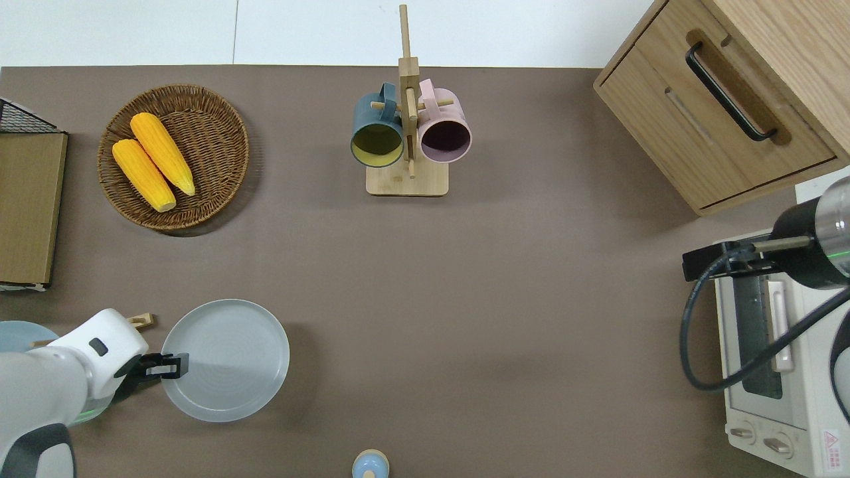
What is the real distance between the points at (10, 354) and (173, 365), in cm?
20.2
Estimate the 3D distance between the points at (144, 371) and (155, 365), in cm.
1.7
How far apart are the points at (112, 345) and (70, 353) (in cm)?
3.6
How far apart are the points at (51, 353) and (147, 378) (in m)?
0.139
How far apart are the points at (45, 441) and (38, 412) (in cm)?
2.6
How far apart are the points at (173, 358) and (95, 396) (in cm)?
12.6
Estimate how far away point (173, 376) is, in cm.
60.3
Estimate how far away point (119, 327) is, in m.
0.503
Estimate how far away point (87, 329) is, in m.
0.496
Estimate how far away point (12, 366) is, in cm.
40.3
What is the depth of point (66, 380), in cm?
45.0
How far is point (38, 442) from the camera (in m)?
0.399
